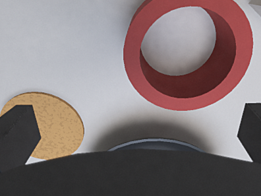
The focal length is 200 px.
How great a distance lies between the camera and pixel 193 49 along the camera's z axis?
0.200 m

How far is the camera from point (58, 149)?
273mm

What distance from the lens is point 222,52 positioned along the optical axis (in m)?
0.178

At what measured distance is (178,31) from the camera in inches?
7.55

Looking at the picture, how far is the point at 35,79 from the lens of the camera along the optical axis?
228 mm

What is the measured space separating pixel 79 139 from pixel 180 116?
0.127 metres

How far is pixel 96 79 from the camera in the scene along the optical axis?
22.4 centimetres

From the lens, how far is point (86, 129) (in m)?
0.260

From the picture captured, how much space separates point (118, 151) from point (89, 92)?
0.701ft

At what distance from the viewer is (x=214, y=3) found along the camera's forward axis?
0.134m

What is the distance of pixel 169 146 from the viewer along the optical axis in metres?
0.257

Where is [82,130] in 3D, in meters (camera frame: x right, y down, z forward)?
(-0.058, 0.039, 0.256)

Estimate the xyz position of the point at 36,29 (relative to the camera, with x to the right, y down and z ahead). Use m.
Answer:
(-0.092, -0.068, 0.199)

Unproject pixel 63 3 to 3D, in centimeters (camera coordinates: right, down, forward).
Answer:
(-6.2, -8.8, 18.5)
